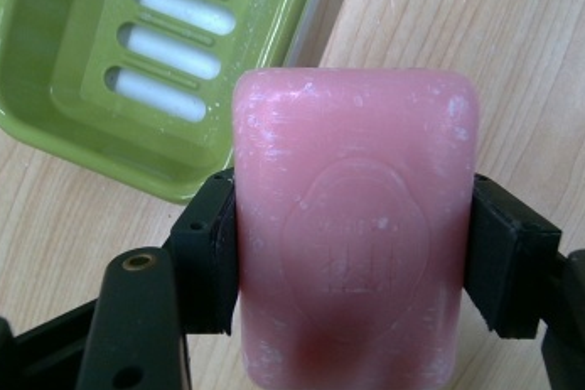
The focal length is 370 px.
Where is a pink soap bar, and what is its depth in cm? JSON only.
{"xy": [354, 137], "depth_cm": 6.5}
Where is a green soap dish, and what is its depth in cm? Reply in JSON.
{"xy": [113, 61], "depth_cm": 13.9}
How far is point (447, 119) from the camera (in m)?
0.065
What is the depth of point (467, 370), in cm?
16.2
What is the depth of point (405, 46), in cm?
14.2
